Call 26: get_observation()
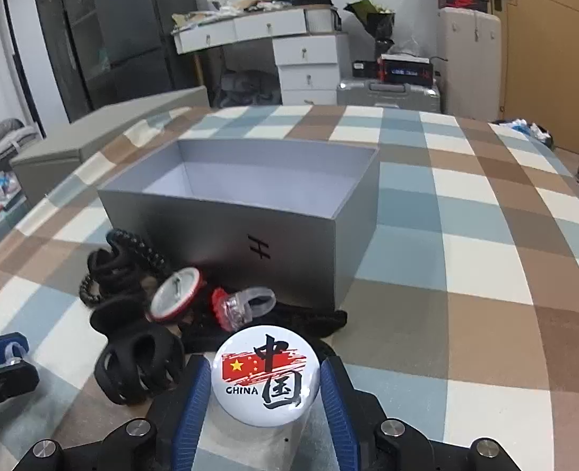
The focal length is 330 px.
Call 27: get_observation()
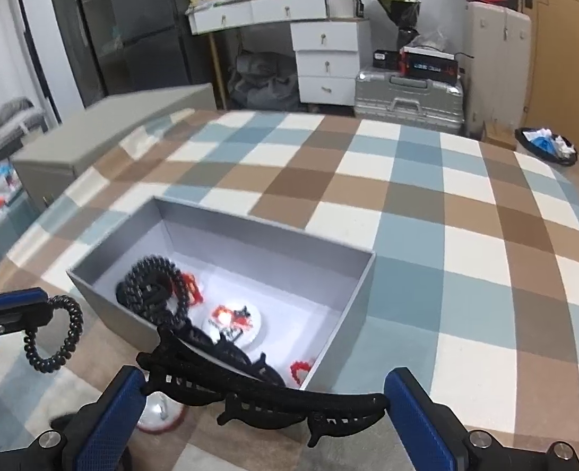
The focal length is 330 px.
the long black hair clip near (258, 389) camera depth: 10 cm.
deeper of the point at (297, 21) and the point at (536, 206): The point at (297, 21).
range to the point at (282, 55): 188 cm.
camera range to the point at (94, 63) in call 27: 200 cm.
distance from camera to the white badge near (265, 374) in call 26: 11 cm.
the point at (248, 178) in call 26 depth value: 27 cm.
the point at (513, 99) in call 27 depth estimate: 115 cm.
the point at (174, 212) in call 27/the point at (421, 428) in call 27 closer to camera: The point at (421, 428) in call 27.
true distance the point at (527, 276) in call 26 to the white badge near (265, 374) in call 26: 19 cm.
